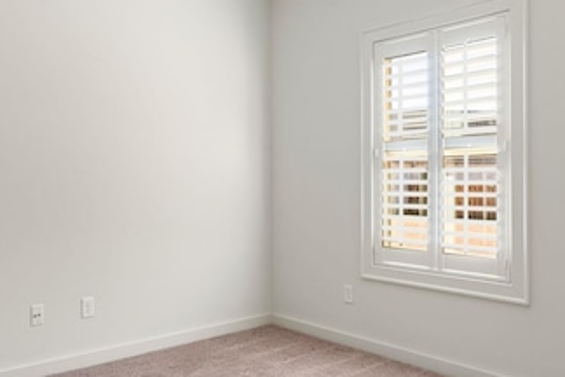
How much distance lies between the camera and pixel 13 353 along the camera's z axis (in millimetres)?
3054

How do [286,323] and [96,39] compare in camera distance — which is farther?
[286,323]

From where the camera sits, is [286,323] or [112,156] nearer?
[112,156]

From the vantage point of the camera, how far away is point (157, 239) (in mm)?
3769

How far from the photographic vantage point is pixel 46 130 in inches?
125

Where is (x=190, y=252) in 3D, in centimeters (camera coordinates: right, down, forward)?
(-69, 47, 398)

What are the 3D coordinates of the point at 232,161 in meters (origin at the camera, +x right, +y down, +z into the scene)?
(-0.41, -0.22, 4.27)

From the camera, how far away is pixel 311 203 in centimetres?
425

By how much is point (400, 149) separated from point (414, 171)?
182 mm

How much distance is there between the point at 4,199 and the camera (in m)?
2.99

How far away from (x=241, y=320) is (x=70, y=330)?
1.43 m

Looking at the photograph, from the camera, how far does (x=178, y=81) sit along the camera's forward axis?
3.89 meters

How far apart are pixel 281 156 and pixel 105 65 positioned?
163 centimetres

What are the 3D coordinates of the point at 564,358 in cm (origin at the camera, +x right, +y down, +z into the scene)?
(144, 88, 300)

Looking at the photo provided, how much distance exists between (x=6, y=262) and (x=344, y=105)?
2484 mm

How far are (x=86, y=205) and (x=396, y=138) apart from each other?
207 centimetres

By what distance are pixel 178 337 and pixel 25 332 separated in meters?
1.12

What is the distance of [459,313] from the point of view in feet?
11.1

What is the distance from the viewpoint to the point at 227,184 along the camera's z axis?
13.9ft

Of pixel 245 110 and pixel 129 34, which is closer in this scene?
pixel 129 34

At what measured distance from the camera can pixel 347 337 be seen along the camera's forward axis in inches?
157
